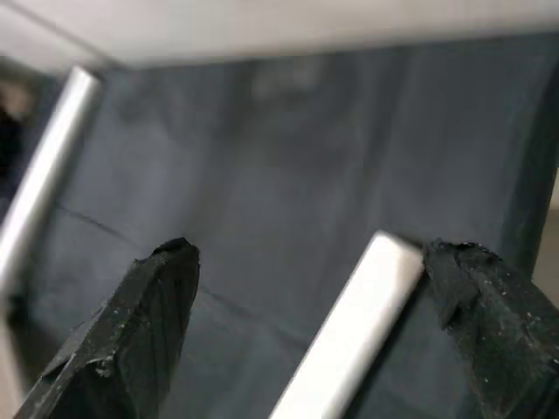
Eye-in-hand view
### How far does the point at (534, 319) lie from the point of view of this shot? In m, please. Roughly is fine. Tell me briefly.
The estimated depth of the point at (534, 319) from the camera is 0.07m.

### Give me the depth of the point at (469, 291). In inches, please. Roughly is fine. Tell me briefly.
In camera coordinates, the point at (469, 291) has a depth of 3in.

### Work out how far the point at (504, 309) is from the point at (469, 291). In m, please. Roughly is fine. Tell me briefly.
Measured point to point, the point at (504, 309) and the point at (469, 291) are 0.01m apart.

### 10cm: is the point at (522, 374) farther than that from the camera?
no

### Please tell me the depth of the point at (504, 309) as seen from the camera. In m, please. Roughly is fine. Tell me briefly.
The point at (504, 309) appears at a camera distance of 0.07m.

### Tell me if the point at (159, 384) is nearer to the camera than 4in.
yes

